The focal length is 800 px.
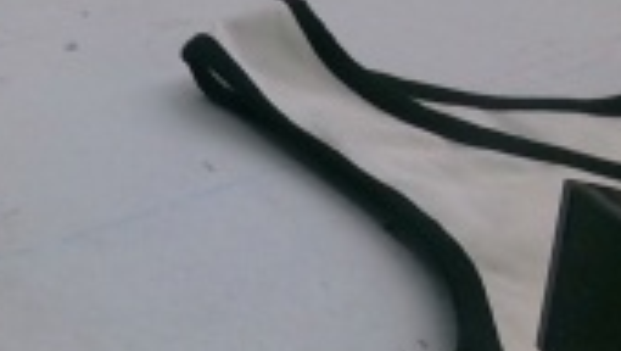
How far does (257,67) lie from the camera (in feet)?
0.99

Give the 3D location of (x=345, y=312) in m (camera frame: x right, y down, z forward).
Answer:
(0.008, 0.033, 0.191)

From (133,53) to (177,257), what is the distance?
0.13 metres

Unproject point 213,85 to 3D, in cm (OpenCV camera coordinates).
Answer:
(-3.4, -3.0, 27.2)

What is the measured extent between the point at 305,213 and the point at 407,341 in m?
0.05

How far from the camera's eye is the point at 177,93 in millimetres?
279

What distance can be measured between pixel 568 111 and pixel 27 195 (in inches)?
7.33

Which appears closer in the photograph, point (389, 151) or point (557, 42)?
point (389, 151)

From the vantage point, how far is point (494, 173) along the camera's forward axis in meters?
0.25

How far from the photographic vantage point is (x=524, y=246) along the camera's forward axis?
8.73 inches

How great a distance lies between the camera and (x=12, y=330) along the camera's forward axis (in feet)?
0.57

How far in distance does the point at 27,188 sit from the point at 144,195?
3.4 centimetres

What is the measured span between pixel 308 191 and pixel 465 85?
9.7cm

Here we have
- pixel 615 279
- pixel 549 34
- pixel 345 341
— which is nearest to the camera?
pixel 615 279

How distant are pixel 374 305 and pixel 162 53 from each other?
15.5cm

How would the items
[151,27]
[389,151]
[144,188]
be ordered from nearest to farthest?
[144,188]
[389,151]
[151,27]

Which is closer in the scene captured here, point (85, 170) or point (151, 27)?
point (85, 170)

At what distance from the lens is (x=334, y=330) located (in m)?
0.19

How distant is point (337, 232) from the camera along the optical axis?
0.22 meters

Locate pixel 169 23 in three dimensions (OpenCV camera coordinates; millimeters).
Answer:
(-59, -63, 331)

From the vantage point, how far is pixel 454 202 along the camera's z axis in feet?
0.78

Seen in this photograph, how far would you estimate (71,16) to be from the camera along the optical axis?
330 mm

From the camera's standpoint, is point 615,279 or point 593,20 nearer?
point 615,279
